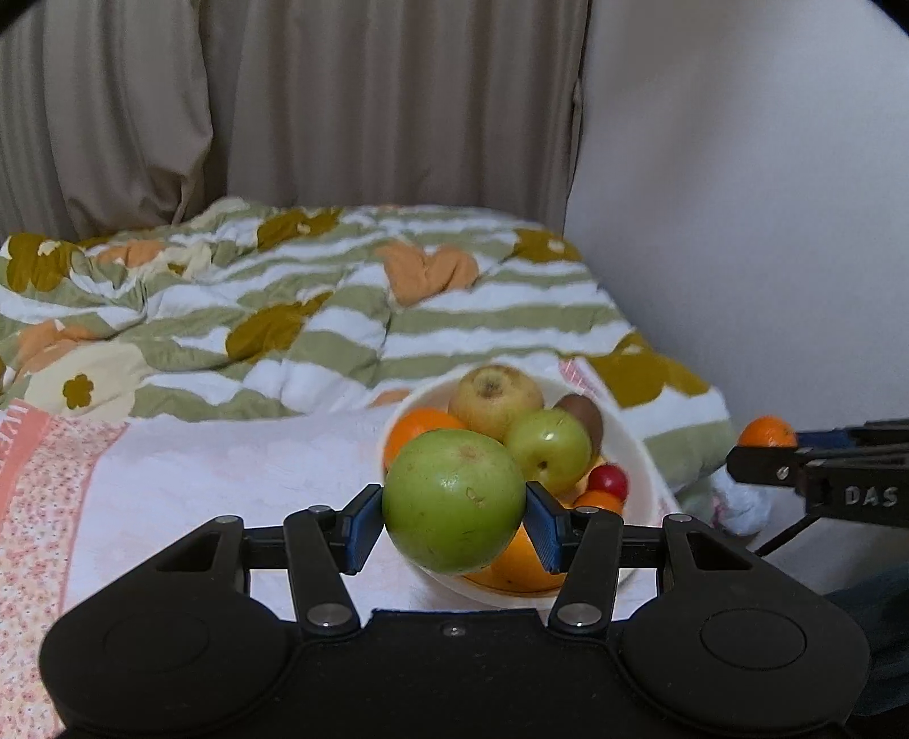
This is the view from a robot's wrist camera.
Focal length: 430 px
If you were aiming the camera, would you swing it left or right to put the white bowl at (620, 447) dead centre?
right
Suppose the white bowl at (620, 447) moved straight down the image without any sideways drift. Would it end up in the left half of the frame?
no
